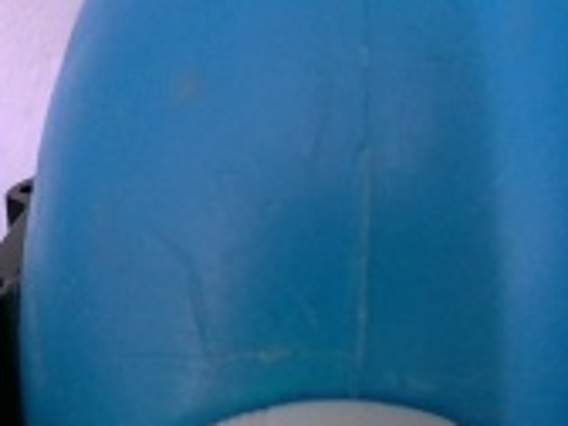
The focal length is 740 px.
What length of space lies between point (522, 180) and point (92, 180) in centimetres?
4.0

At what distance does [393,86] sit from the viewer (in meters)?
0.067

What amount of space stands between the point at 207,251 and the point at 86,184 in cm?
1.4

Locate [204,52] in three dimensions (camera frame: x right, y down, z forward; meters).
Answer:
(-0.008, -0.015, 0.068)

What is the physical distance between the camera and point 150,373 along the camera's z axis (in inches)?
2.59

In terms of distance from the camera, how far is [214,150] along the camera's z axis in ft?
0.218

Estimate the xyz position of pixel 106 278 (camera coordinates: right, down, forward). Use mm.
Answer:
(-17, 6, 68)

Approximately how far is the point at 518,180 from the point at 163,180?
0.105 ft

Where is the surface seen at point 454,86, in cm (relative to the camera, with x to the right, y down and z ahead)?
(1.5, -1.2, 6.8)

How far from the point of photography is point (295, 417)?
61mm

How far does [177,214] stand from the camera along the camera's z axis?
66mm

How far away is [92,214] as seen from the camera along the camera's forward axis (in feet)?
0.226

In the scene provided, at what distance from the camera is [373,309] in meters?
0.065

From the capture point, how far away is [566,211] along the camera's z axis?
0.069 m

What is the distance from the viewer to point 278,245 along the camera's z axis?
6.6 cm

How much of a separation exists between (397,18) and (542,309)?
0.029 m
